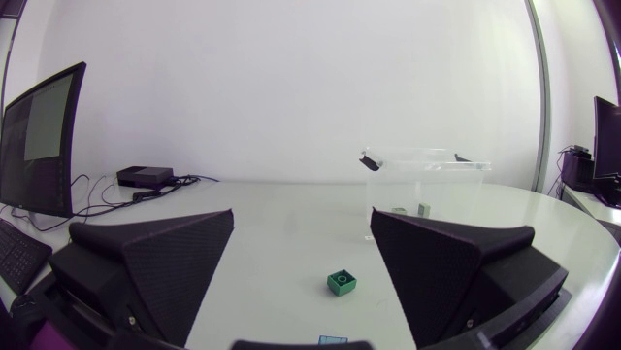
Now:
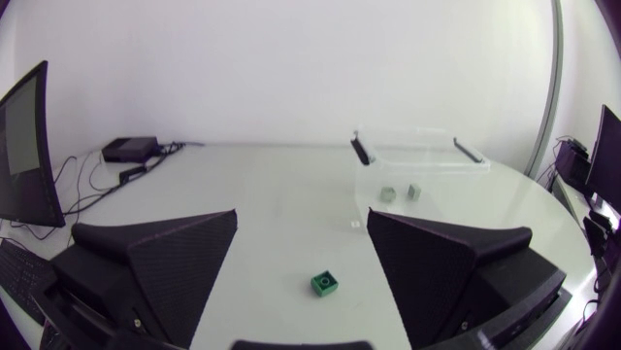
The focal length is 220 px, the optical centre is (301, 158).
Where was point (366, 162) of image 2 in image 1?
[375, 169]
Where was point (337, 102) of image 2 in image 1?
[344, 140]
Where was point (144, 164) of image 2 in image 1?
[158, 190]
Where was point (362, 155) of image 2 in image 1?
[371, 165]
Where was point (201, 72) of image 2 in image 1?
[220, 110]
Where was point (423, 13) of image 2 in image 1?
[416, 51]
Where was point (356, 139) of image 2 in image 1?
[364, 157]
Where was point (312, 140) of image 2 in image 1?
[323, 177]
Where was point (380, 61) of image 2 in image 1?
[382, 99]
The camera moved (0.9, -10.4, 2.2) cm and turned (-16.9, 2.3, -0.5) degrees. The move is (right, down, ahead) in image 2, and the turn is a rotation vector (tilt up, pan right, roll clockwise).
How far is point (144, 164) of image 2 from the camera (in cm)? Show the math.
Match in image 1: (158, 190)
Lens distortion: too large to triangulate
Depth by eye: about 61.1 cm
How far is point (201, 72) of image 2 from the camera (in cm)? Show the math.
Match in image 1: (220, 110)
Lens distortion: too large to triangulate
Depth by eye: about 65.4 cm
